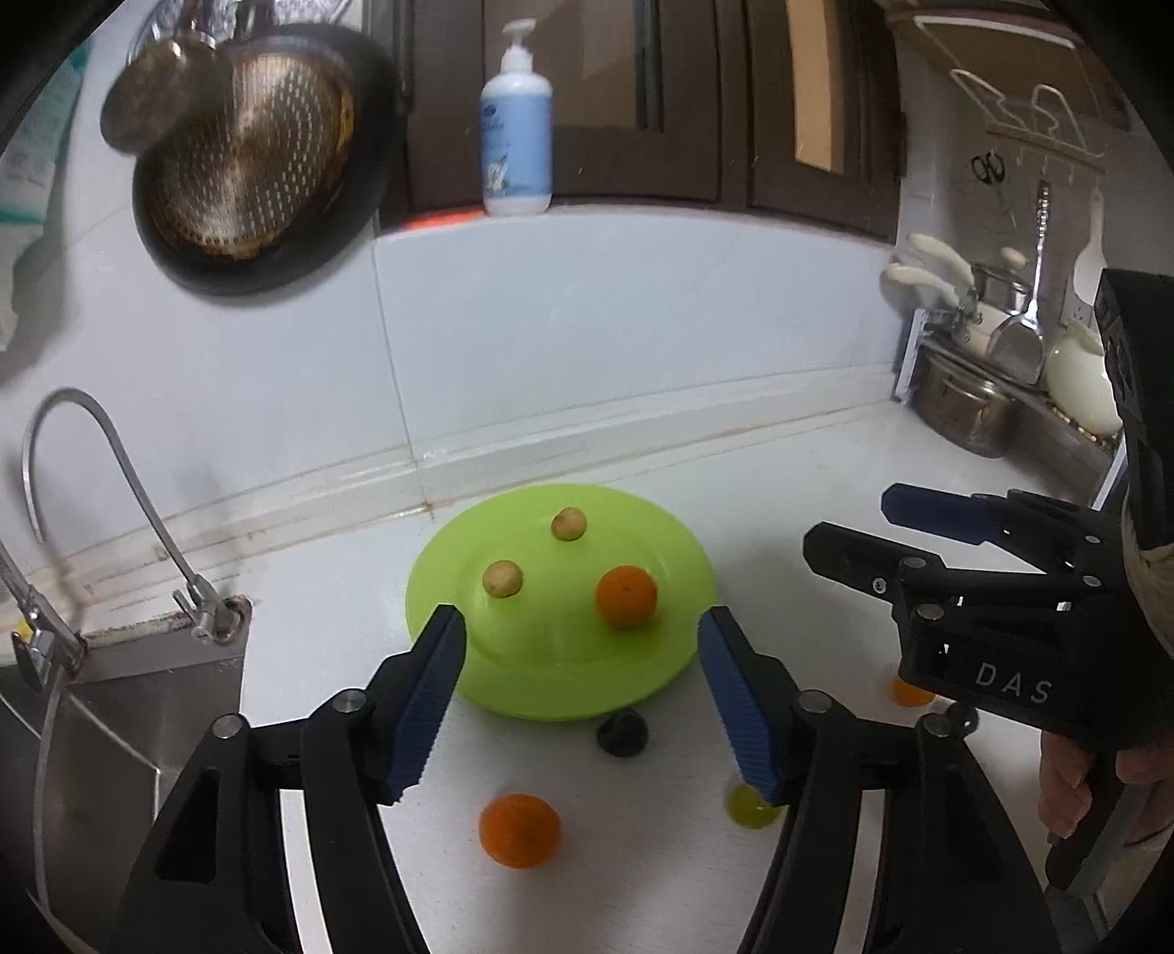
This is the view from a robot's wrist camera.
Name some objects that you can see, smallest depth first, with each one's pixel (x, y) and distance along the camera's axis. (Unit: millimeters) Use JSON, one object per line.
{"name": "orange fruit", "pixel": [516, 831], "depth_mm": 162}
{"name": "dark round fruit", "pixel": [625, 733], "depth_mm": 215}
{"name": "orange fruit", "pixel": [626, 596], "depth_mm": 277}
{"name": "green plate", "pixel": [544, 652], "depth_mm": 279}
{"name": "small brown round fruit", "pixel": [504, 578], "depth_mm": 305}
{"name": "small brown round fruit", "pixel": [570, 524], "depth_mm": 352}

